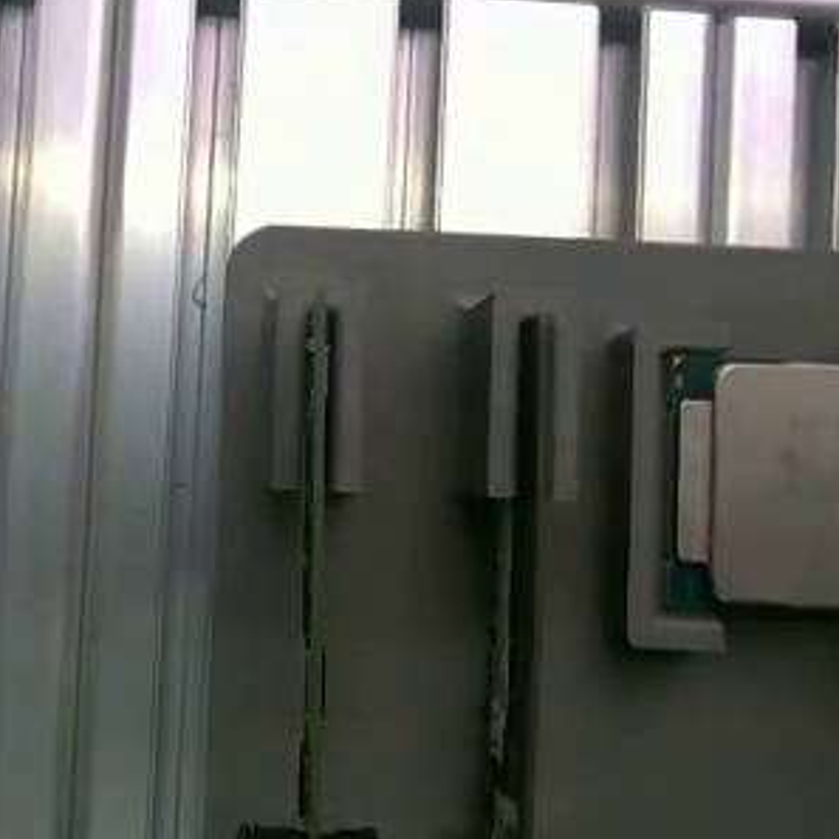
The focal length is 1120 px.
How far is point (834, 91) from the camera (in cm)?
22.1
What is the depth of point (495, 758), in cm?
19.8
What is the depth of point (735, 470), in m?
0.196
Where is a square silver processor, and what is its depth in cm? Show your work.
Location: (814, 442)
Opposite edges: (820, 365), (820, 608)
Size in the image = 608 - 365 = 243 px
Physical size ≈ 4.3 cm
Distance = focal length × physical size / size in the image = 1120 × 4.3 / 243 = 19.8 cm
